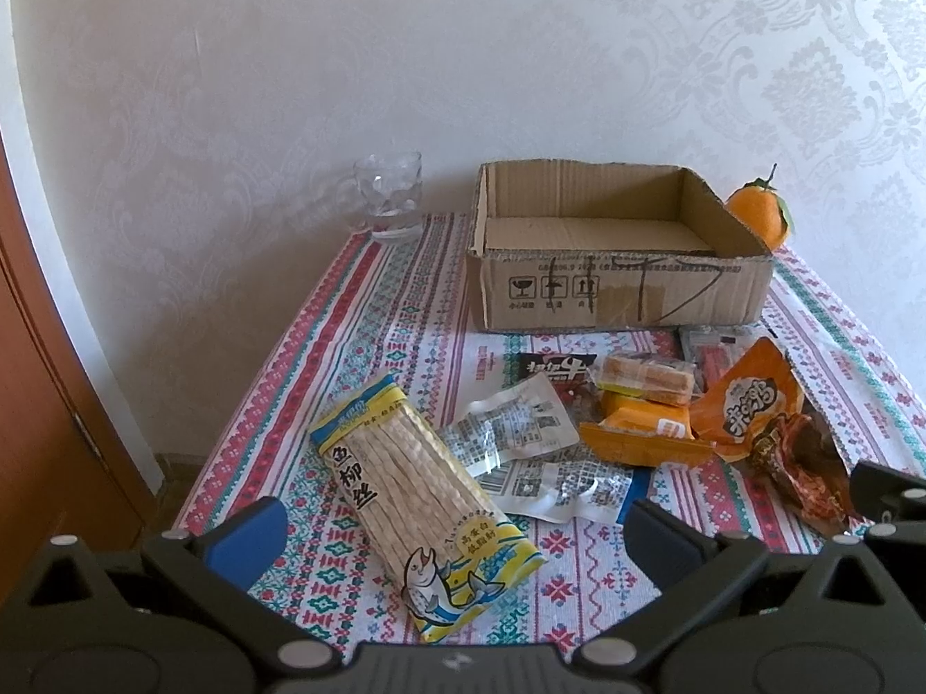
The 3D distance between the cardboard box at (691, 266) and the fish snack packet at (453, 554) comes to 27.8 cm.
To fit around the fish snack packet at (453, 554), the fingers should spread 6.3 cm.
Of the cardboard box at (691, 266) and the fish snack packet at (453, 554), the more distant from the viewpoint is the cardboard box.
